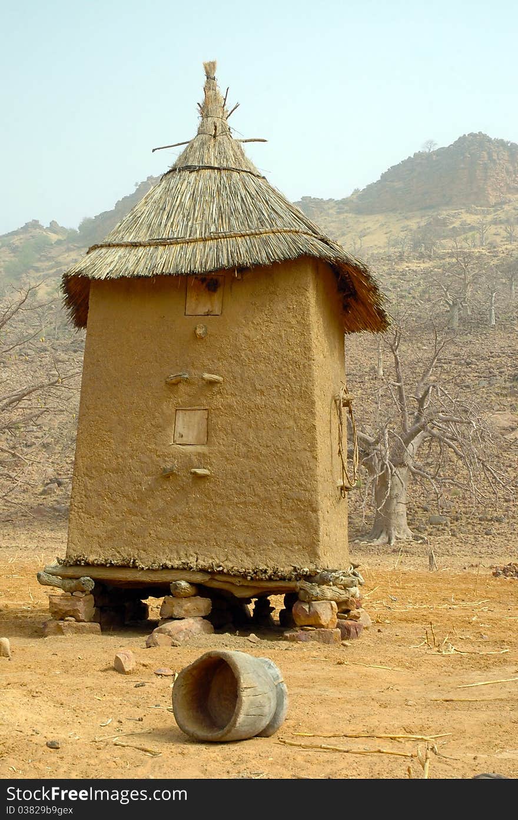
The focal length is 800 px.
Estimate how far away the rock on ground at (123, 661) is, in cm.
568.4
